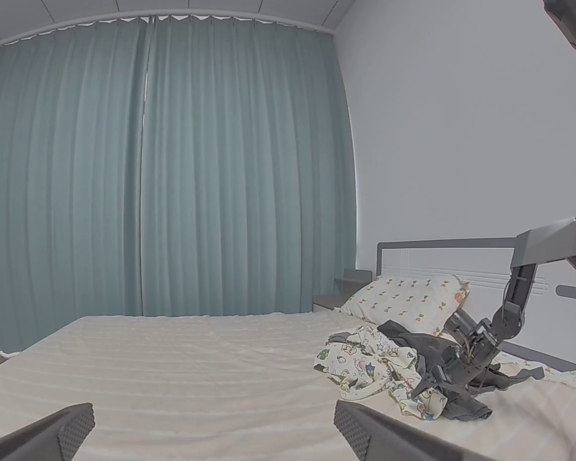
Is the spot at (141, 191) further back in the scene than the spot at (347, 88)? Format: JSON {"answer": false}
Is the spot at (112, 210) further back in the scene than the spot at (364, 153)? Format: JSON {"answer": false}
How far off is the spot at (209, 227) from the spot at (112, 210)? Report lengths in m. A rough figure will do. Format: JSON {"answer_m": 0.7}
